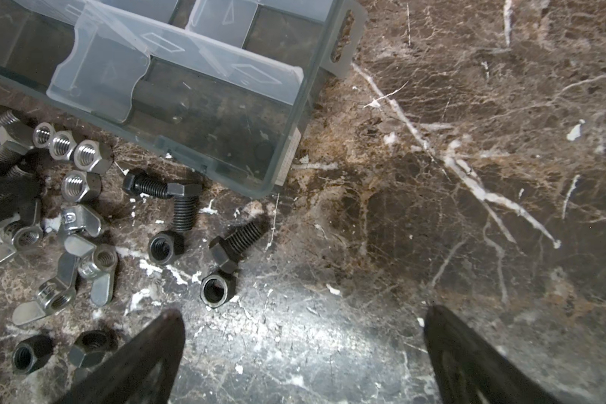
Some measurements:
[request] Checking: how far is the black nut at pixel (x=217, y=289) from my camera right now in inches?
[reply] 7.2 in
[request] Which way should the end effector shift to line up with the black nut at pixel (x=217, y=289), left or right?
[reply] left
